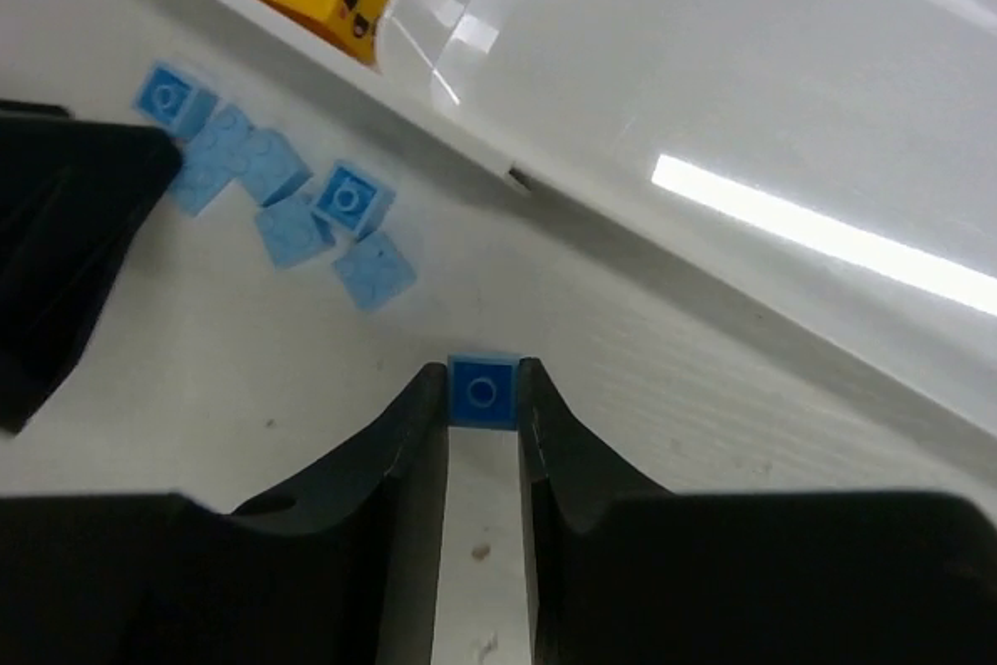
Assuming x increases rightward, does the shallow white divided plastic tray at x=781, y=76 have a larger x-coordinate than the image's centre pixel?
Yes

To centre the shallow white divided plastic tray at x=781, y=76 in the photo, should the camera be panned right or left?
Right

